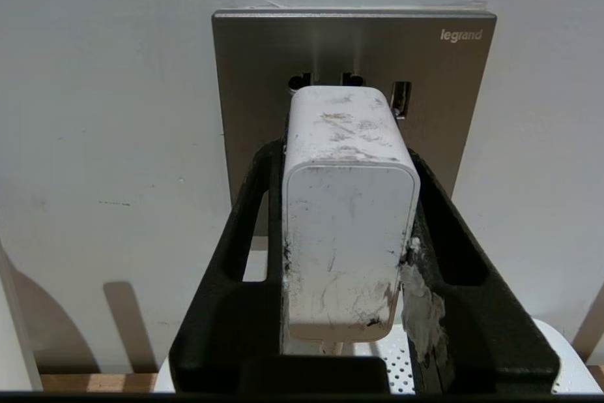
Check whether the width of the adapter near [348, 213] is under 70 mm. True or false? True
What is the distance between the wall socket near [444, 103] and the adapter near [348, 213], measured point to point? 7.6 cm
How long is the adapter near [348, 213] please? 7.0 cm
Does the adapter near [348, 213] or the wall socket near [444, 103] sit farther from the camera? The wall socket
